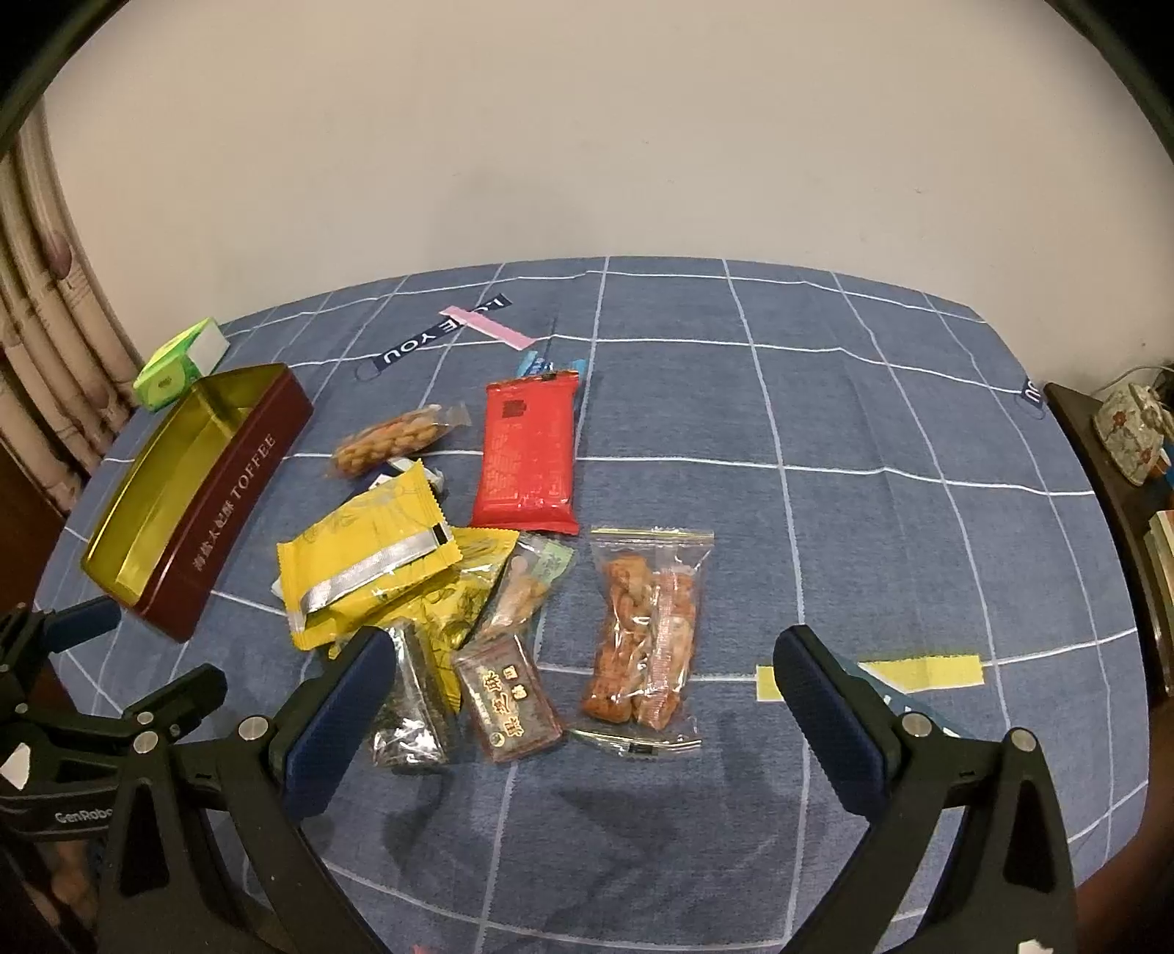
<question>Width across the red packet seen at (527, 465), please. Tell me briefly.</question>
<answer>Width-wise, the red packet seen at (527, 465) comes in at 5.1cm.</answer>
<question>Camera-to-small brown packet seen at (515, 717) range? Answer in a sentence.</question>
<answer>The small brown packet seen at (515, 717) lies at roughly 16.0cm from the camera.</answer>
